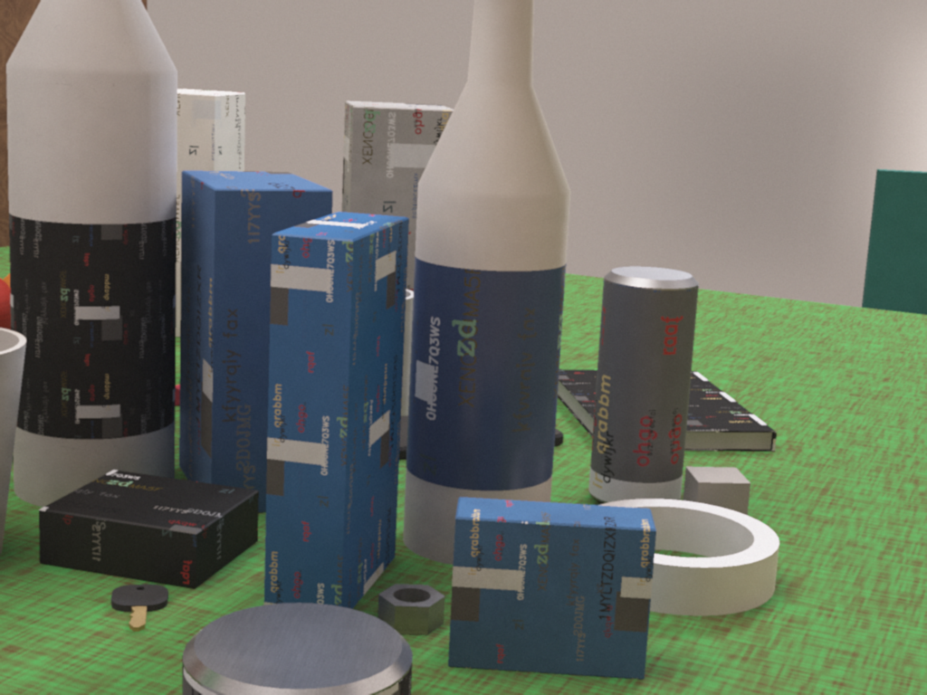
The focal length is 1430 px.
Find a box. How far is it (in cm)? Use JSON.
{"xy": [334, 406], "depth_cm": 61.8}
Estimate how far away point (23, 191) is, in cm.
74.2
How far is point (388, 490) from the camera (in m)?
0.697
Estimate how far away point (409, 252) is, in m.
1.024
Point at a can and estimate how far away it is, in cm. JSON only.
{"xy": [643, 384], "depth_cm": 79.1}
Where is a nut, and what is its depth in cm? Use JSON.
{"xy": [412, 609], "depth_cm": 62.8}
